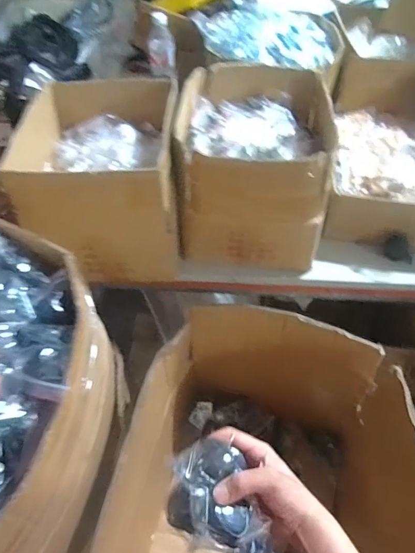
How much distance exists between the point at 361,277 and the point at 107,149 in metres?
0.53

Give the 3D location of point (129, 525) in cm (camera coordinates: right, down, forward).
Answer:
(-16.0, 50.6, 83.6)

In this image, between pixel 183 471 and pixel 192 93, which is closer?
pixel 183 471

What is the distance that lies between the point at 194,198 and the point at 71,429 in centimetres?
39.6

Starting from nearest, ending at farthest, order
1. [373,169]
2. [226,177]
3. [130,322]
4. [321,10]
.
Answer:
[226,177]
[373,169]
[321,10]
[130,322]

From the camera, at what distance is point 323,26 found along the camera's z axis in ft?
3.17

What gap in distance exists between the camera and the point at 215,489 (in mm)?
429

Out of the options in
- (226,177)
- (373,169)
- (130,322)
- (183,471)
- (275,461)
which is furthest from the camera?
(130,322)

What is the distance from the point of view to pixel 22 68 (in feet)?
4.17

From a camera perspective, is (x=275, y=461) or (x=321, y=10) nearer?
(x=275, y=461)

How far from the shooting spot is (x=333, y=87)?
0.90m

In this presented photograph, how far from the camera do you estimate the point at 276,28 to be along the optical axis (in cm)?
88.2

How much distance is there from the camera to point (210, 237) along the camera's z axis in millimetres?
715

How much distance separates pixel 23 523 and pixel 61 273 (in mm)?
260

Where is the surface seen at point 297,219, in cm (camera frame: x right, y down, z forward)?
(15.1, -9.5, 67.2)

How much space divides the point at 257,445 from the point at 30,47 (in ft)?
4.40

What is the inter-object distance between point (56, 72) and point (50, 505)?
3.997 feet

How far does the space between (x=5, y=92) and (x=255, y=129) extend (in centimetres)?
93.0

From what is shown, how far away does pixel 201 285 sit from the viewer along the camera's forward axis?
0.78 m

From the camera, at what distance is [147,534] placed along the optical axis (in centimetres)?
84.1

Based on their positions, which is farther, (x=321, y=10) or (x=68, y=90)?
(x=321, y=10)

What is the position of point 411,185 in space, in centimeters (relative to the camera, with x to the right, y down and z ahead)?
(37.1, -16.7, 72.9)

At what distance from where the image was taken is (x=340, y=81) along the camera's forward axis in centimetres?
89.7
